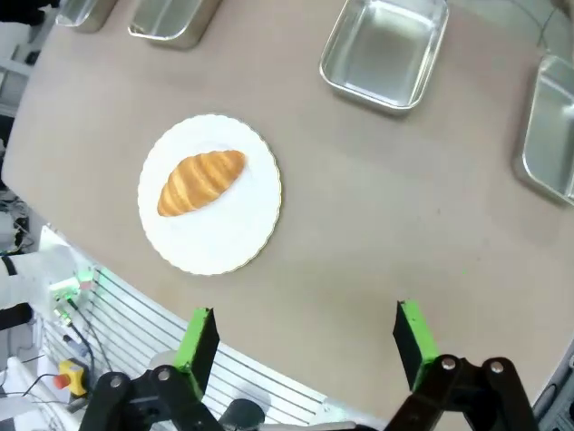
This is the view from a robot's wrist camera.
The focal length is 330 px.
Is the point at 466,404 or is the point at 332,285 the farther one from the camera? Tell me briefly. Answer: The point at 332,285 sits farther back.
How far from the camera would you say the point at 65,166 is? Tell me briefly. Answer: Maybe 0.521 metres.
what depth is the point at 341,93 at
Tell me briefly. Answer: Around 0.391 metres.
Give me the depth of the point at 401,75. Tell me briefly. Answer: That's 0.385 metres.
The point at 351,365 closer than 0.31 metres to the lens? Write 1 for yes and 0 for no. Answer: 0
